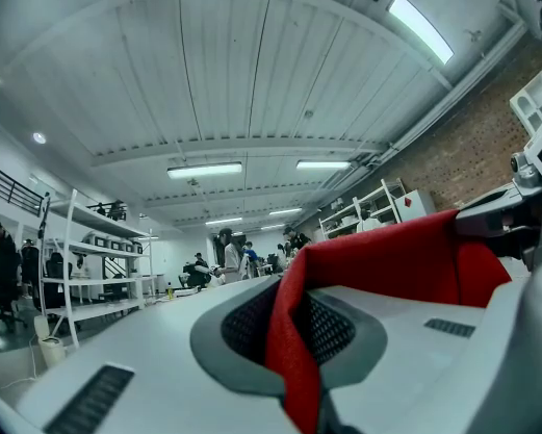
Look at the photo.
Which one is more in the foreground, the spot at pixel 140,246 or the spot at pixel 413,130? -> Pretty sure it's the spot at pixel 413,130.
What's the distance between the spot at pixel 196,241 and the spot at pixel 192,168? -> Around 12.0 feet.
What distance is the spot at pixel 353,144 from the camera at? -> Estimated at 9.3 feet.
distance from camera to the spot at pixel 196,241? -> Around 17.3 feet.
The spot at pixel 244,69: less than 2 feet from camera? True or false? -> false
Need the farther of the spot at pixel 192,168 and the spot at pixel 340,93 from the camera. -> the spot at pixel 192,168
